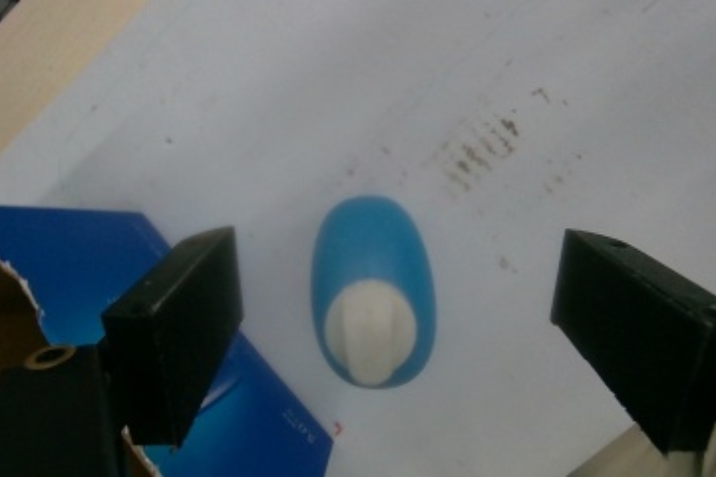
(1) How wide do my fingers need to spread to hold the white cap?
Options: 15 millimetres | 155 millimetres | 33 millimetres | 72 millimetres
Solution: 33 millimetres
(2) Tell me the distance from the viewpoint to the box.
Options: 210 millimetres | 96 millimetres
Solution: 210 millimetres
